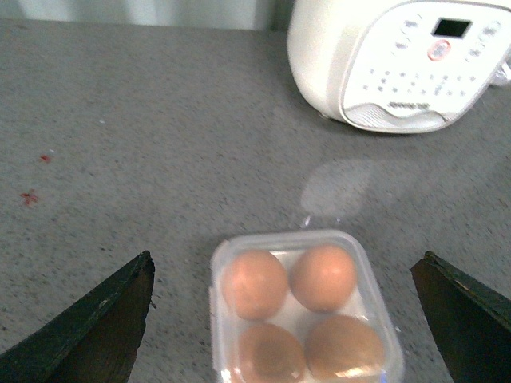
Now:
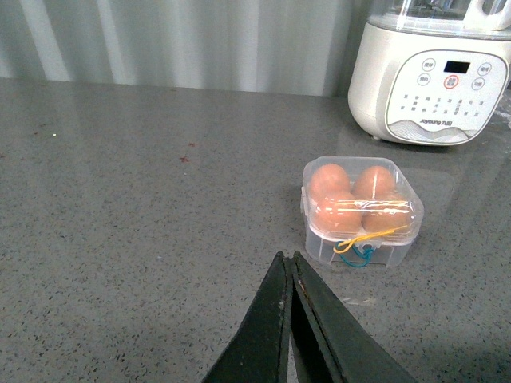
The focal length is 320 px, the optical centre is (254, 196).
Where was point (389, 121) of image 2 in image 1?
[345, 105]
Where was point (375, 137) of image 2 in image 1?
[324, 115]
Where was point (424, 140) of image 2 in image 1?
[389, 128]
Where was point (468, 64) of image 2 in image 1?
[467, 23]
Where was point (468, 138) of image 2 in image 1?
[446, 123]
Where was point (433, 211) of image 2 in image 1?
[402, 263]
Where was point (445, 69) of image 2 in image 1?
[434, 32]
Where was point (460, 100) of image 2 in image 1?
[445, 77]
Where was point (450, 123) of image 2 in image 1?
[427, 106]
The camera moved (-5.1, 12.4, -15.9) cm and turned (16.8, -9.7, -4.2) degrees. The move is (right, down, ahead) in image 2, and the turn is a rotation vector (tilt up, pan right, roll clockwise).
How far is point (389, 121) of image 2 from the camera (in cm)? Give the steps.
Same point in image 1: (345, 105)
Lens distortion: small
With the camera's turn undone = (345, 105) rotated by (-16.8, 9.7, 4.2) degrees = (406, 208)
Shift in y = 208 - 121 = 87 px
Pixels from centre = 208 - 196 = 12 px
Depth = (focal length * move down - pixels from centre * move ahead) / shift = (320 * 12.4 - 12 * (-15.9)) / 87 = (3968 - (-190.8)) / 87 = 4158.8 / 87 = 47.8 cm
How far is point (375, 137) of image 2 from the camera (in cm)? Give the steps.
Same point in image 1: (324, 115)
Lens distortion: small
With the camera's turn undone = (324, 115) rotated by (-16.8, 9.7, 4.2) degrees = (383, 216)
Shift in y = 216 - 137 = 79 px
Pixels from centre = 216 - 196 = 20 px
Depth = (focal length * move down - pixels from centre * move ahead) / shift = (320 * 12.4 - 20 * (-15.9)) / 79 = (3968 - (-318)) / 79 = 4286 / 79 = 54.3 cm
